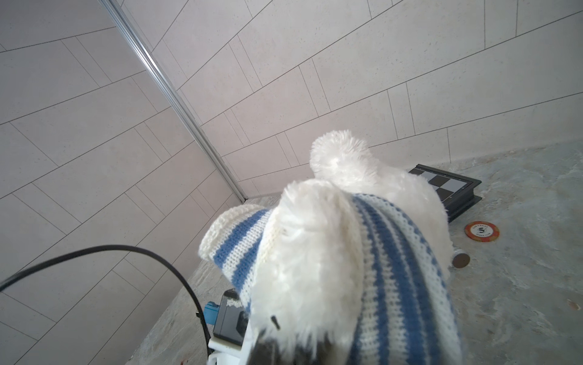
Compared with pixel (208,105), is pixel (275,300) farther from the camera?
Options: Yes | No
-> No
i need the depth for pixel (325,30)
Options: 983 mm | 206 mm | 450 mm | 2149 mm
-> 450 mm
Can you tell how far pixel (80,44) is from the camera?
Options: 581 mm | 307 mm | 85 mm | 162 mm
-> 581 mm
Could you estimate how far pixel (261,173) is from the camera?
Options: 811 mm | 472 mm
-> 811 mm
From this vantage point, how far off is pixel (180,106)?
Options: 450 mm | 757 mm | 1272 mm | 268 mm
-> 757 mm
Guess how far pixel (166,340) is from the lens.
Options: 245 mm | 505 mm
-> 505 mm
